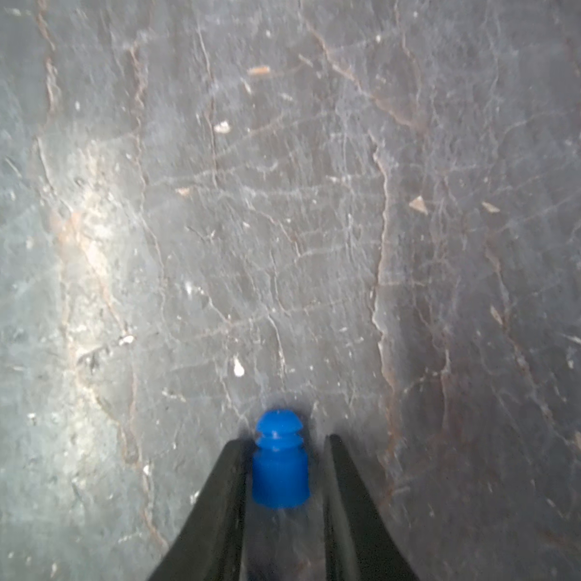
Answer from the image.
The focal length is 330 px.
**Question:** Give the straight-line distance between the blue stopper at pixel (281, 461) and the tool tip. (in cm)
**Answer:** 0.6 cm

